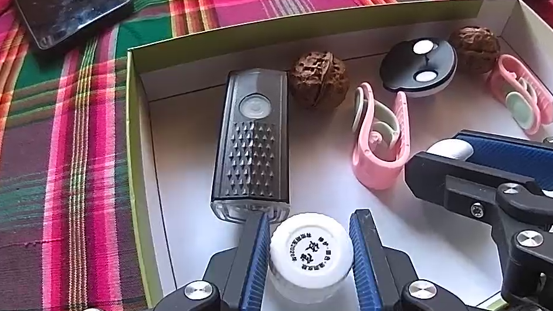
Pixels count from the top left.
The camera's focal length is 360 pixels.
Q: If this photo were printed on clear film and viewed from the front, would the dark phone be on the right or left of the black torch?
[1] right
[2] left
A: [2] left
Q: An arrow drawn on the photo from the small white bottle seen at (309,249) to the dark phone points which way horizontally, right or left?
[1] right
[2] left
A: [2] left
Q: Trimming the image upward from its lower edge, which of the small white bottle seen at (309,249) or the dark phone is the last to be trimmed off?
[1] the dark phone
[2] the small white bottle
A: [1] the dark phone
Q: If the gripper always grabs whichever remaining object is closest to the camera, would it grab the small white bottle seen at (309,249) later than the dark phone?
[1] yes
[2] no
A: [2] no
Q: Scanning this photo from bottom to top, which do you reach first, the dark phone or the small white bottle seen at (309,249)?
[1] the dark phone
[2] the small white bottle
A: [2] the small white bottle
